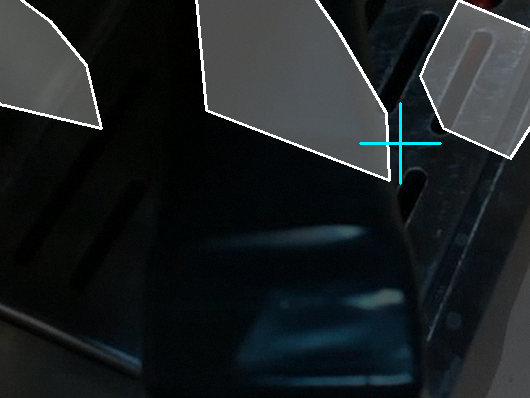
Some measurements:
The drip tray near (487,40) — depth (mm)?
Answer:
276 mm
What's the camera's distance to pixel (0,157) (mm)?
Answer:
253 mm
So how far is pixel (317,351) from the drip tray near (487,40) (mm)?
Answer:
206 mm
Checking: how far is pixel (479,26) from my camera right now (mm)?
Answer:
276 mm
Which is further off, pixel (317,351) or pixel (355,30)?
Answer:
Pixel (355,30)
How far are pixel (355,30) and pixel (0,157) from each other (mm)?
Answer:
164 mm
